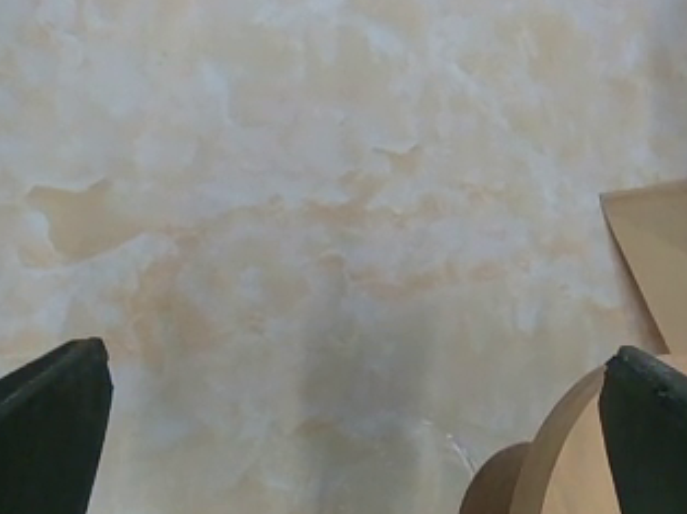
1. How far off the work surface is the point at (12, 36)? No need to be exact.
0 cm.
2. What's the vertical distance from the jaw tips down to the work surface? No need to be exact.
18 cm.
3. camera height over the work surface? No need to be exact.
31 cm.
